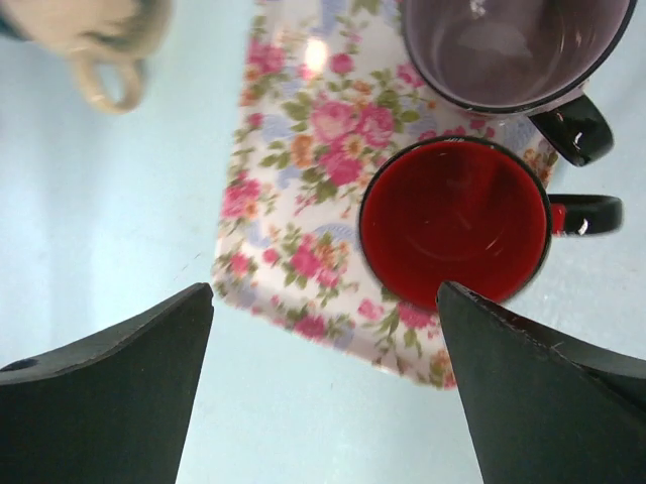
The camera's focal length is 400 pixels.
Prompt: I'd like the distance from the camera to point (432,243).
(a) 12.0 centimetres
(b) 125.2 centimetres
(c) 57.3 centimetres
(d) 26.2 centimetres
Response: (d)

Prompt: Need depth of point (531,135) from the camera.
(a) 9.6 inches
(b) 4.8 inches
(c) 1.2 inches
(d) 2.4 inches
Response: (a)

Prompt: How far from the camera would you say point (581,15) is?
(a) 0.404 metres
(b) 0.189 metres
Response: (b)

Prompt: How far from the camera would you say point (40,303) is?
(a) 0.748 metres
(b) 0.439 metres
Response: (b)

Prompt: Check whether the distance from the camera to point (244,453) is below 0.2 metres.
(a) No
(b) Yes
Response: (a)

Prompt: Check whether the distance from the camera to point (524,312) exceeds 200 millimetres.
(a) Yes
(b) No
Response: (a)

